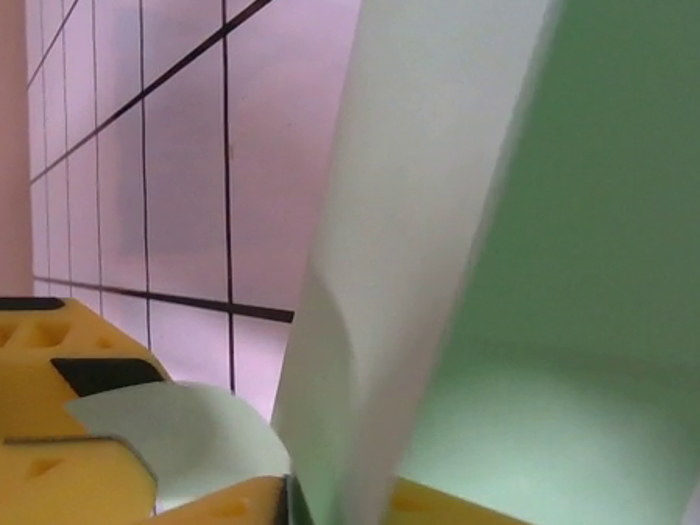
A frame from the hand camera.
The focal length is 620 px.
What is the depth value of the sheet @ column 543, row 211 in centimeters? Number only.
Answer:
11.2
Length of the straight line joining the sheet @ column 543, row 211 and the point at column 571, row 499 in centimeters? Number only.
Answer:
5.0
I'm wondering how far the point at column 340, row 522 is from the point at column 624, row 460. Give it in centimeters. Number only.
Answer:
4.9
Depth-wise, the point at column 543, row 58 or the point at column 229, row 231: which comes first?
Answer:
point at column 543, row 58
